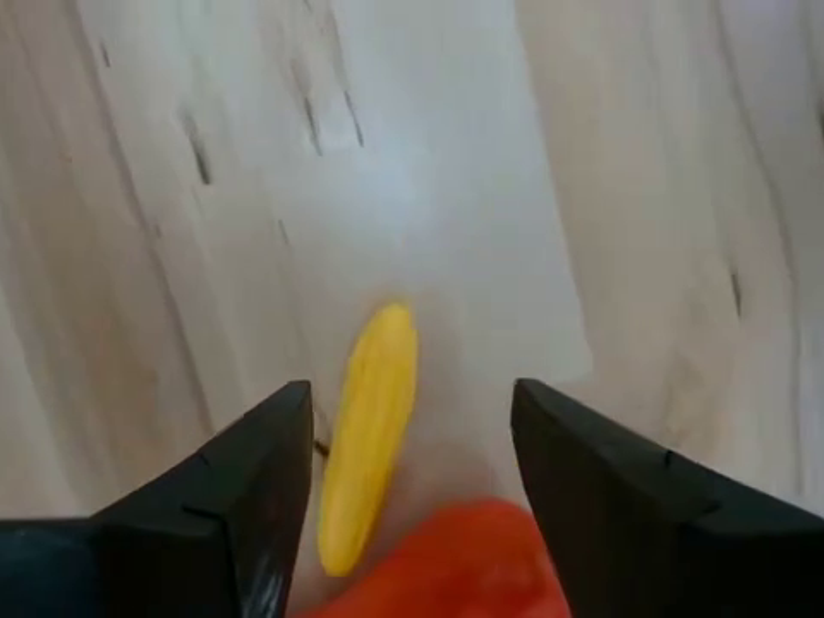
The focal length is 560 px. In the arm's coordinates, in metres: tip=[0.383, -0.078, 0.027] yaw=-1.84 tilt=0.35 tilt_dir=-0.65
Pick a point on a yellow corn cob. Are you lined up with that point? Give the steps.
Yellow corn cob: pixel (378, 388)
Going straight down, the gripper lands at: (394, 391)
Offset right in the picture ~ -0.003 m
Offset up in the picture ~ 0.001 m
Picture right, in the arm's axes = (cos(yaw), sin(yaw)) = (cos(-1.84), sin(-1.84)) = (-0.266, -0.964)
Picture up, in the arm's axes = (-sin(yaw), cos(yaw)) = (0.964, -0.266)
Move = offset right * picture right + offset up * picture up = -0.003 * (-0.266, -0.964) + 0.001 * (0.964, -0.266) = (0.002, 0.003) m
New position = tip + move = (0.383, -0.078) + (0.002, 0.003) = (0.385, -0.075) m
Distance to move = sqrt(0.002**2 + 0.003**2) = 0.004 m
Lined up (within 0.02 m)? 0.004 < 0.02, so yes
